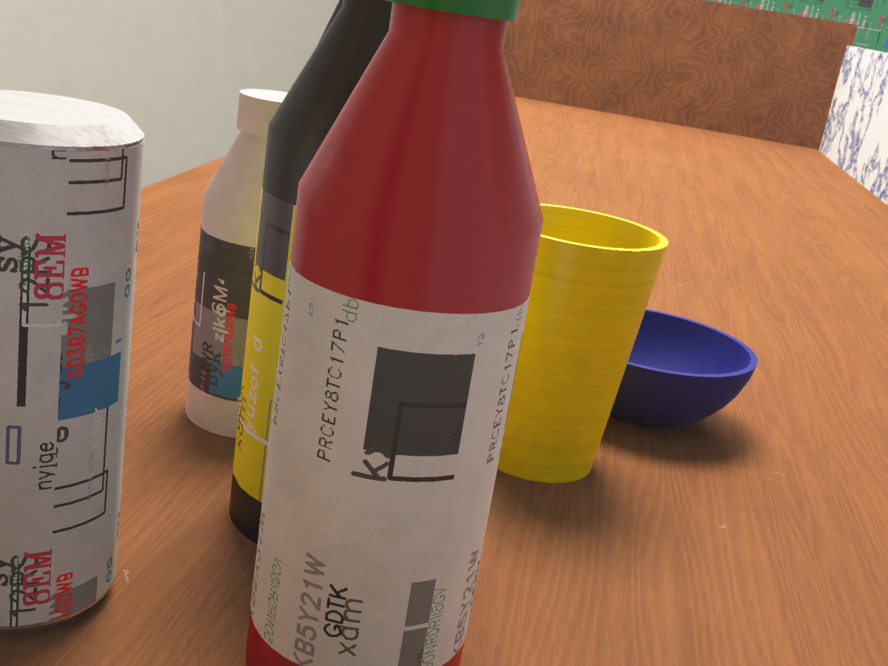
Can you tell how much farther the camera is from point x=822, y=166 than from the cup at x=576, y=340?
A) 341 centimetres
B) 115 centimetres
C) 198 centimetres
B)
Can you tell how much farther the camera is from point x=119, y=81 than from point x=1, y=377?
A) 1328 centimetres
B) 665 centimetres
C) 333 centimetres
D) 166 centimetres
C)
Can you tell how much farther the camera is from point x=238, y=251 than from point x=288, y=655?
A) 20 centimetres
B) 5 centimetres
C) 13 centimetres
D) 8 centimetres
C)
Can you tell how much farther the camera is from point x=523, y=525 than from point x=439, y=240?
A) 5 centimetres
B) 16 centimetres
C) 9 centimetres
B)
